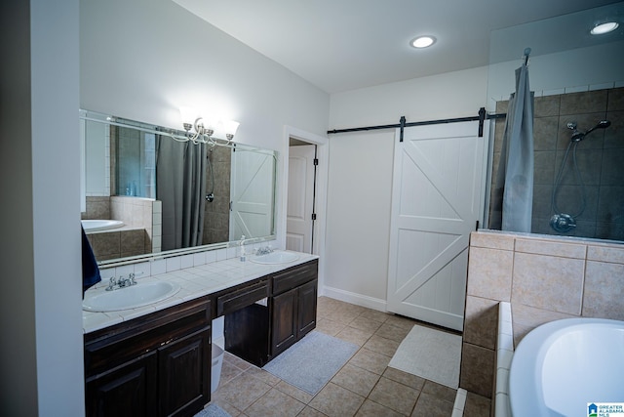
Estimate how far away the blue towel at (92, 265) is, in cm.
119.4
